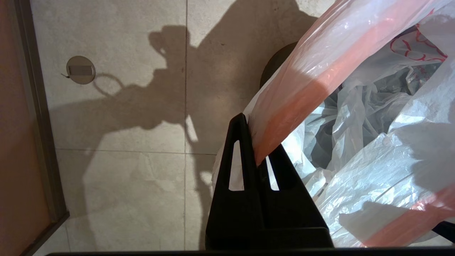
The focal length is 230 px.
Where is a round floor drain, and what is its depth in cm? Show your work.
Location: (81, 72)
Edges: (66, 70), (95, 70)
Size in the image = 95 − 66 = 29 px
Real size ≈ 6.1 cm
Depth = focal length × real size / size in the image = 230 × 6.1 / 29 = 48.4 cm
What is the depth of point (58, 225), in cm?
56.9
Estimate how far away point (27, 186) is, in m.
0.485
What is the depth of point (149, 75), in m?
0.512
